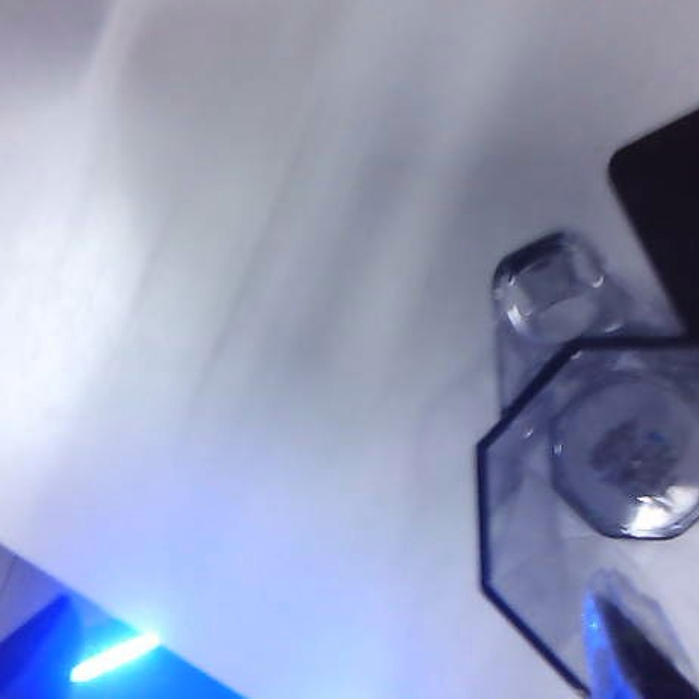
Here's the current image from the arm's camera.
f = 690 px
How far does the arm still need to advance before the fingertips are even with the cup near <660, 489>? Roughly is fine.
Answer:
~113 millimetres.
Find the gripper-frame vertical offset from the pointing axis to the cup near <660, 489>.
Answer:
87 millimetres down.
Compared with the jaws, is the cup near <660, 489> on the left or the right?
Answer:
Right.
